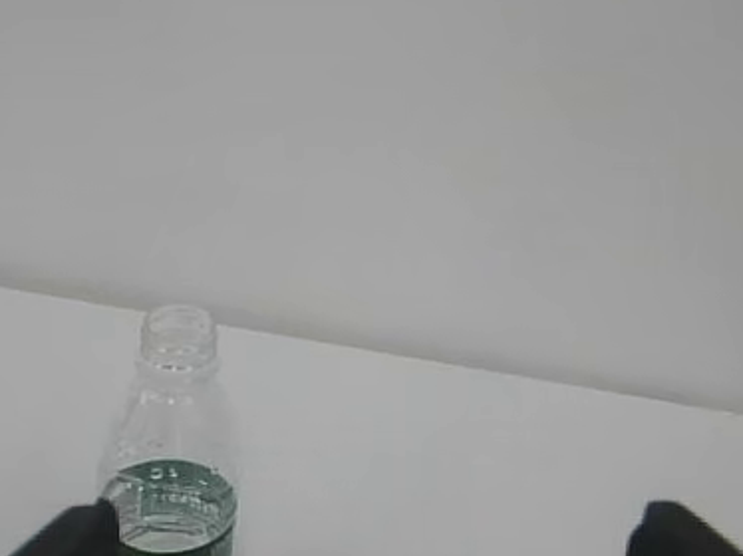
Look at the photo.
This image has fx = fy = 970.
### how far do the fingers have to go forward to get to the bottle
23.7 centimetres or so.

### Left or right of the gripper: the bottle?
The bottle? left.

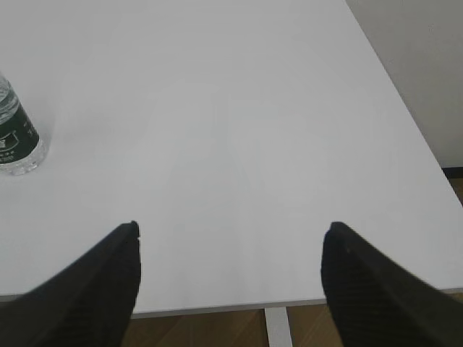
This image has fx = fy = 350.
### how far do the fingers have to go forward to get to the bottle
26.3 centimetres or so.

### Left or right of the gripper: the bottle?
The bottle? left.

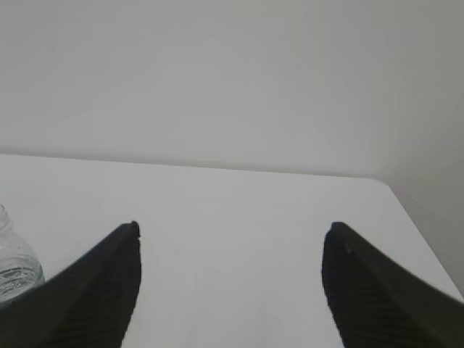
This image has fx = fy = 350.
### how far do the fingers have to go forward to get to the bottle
14.9 centimetres or so.

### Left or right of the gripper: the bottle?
The bottle? left.

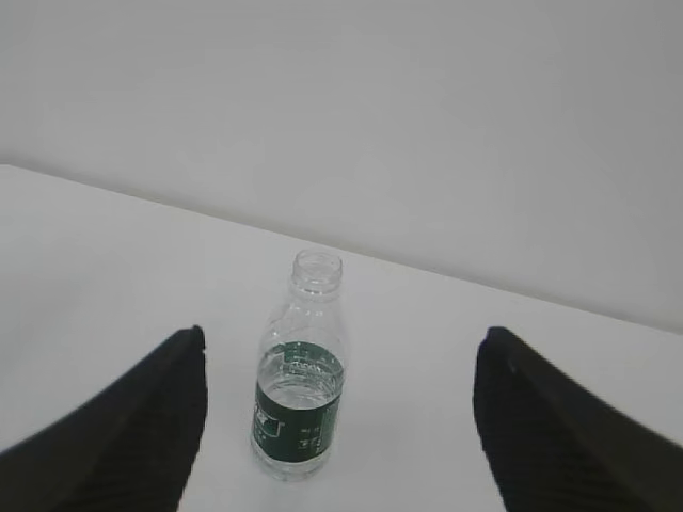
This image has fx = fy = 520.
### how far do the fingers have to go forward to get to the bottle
16.3 centimetres or so.

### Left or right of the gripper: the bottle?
The bottle? left.

